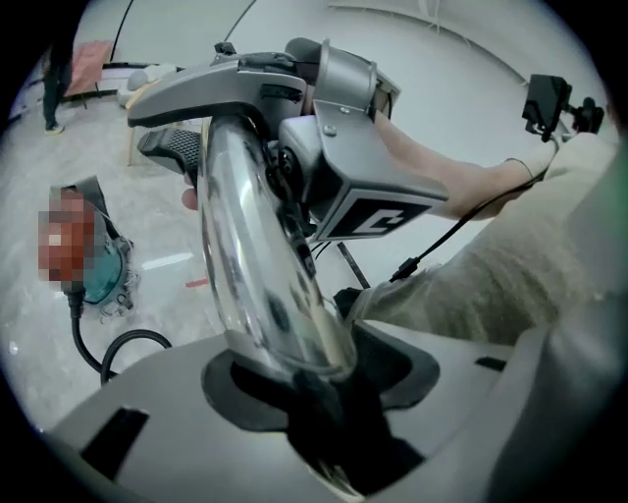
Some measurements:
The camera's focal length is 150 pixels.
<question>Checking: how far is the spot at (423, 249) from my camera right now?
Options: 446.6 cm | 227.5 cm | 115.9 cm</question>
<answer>115.9 cm</answer>
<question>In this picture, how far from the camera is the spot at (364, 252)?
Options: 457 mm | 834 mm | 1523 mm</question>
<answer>1523 mm</answer>
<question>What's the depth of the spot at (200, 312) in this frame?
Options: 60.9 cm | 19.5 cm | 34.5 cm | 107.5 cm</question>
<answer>60.9 cm</answer>
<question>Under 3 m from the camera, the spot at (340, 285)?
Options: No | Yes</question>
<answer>Yes</answer>
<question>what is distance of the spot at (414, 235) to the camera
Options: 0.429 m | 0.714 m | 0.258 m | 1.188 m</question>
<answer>1.188 m</answer>
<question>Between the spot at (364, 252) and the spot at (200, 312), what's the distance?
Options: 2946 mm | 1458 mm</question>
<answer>1458 mm</answer>
